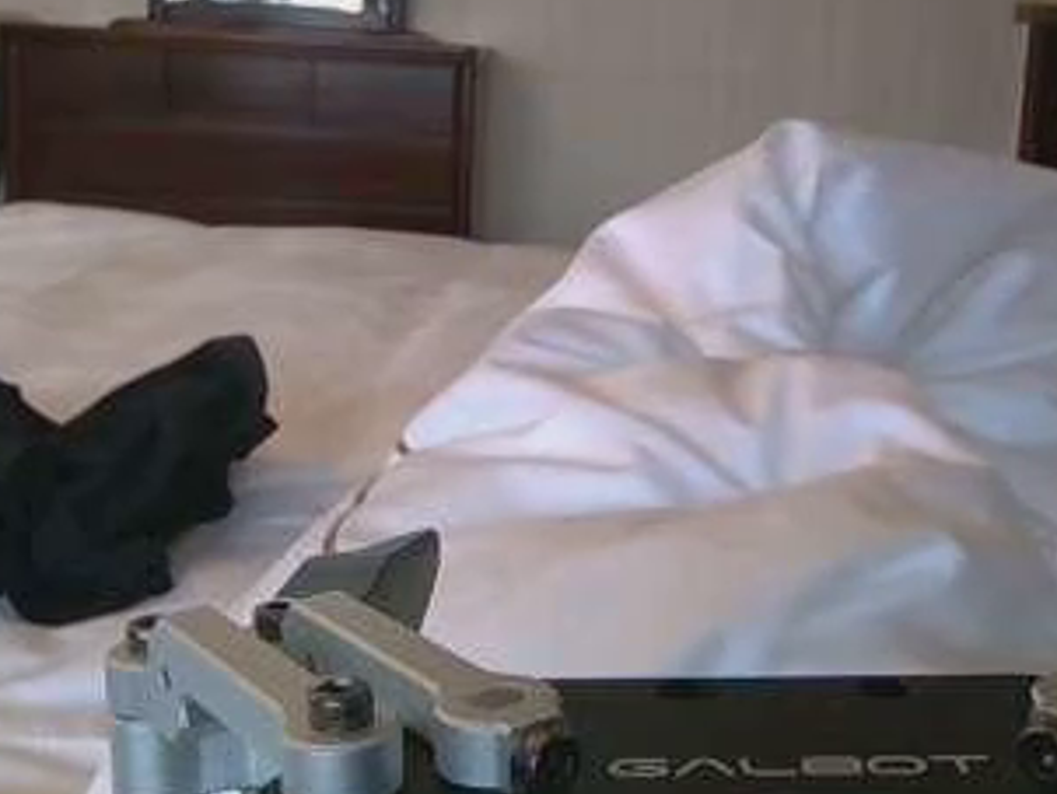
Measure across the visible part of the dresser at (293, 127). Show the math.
Actual size ~ 113.9 cm
Opposite edges: (7, 111), (472, 137)
Size in the image = sqrt((472 - 7)**2 + (137 - 111)**2) = 466 px
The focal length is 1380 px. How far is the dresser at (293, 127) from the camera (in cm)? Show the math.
Depth = focal length * actual size / size in the image = 1380 * 113.9 / 466 = 337.3 cm
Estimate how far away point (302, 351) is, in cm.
123.7
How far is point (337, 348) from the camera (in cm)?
126.0
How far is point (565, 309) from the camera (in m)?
0.622
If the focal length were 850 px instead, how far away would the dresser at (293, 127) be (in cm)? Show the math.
Depth = focal length * actual size / size in the image = 850 * 113.9 / 466 = 207.8 cm
